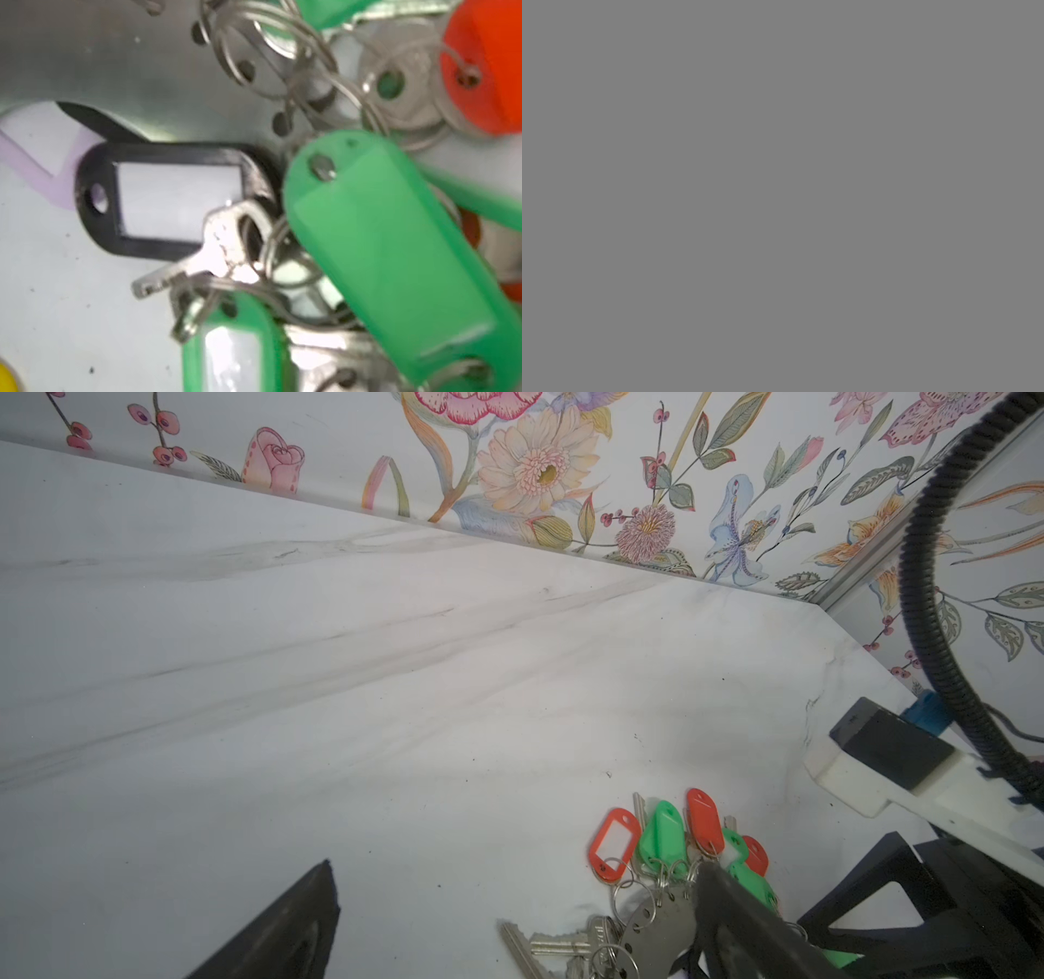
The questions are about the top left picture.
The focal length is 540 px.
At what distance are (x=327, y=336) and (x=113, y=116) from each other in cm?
6.2

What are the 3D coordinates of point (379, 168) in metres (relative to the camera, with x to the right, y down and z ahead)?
(0.019, -0.004, 0.082)

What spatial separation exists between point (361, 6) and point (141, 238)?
0.061m

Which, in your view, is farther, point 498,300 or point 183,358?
point 183,358

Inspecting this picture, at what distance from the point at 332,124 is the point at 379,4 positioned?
21mm

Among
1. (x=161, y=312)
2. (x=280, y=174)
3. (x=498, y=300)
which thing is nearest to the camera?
(x=498, y=300)

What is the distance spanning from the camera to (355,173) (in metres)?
0.083

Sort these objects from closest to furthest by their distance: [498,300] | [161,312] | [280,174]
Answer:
1. [498,300]
2. [280,174]
3. [161,312]

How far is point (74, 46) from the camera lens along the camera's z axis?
123mm

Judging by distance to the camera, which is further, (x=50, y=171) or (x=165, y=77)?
(x=50, y=171)

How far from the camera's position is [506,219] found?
0.261 feet

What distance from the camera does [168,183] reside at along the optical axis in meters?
0.110

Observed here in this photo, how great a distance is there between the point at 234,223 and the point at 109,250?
0.106 feet

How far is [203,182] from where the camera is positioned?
0.106m

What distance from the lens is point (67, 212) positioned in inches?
5.29

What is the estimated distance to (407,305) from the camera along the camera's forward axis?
0.081 metres

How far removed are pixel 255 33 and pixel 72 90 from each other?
0.147ft

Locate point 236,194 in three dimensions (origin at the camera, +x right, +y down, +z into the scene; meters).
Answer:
(-0.004, 0.000, 0.103)

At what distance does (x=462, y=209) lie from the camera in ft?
0.279

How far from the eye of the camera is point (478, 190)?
8.3 cm

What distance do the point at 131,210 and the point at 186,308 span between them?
0.021 m

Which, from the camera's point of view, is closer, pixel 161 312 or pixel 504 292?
pixel 504 292

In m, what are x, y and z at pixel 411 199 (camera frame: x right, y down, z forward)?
(0.023, 0.000, 0.080)
